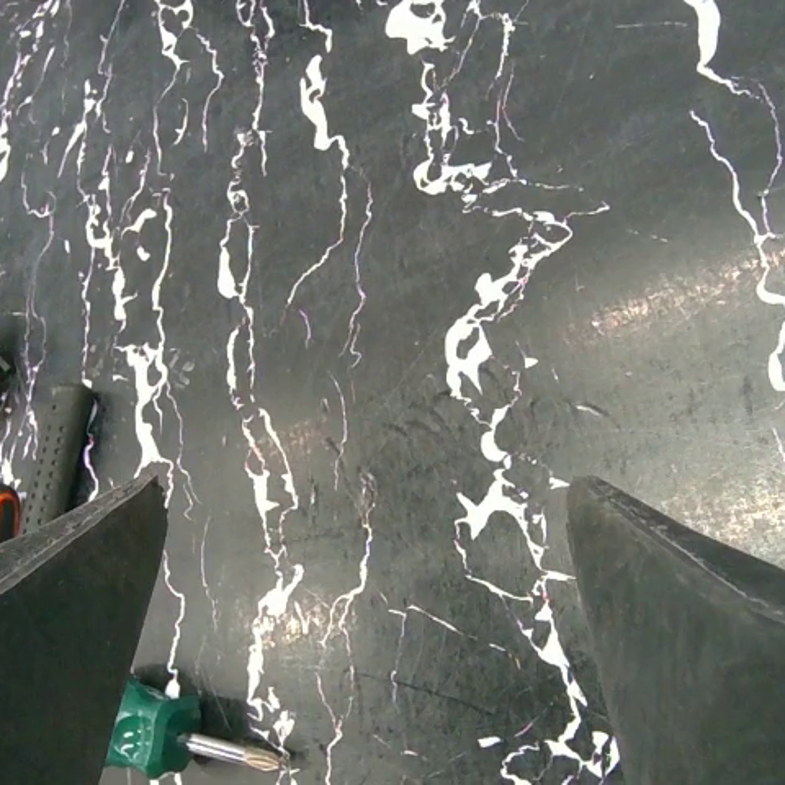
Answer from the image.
the stubby green-handled screwdriver at (156, 743) lateral position vs fingertips = left: 6 cm
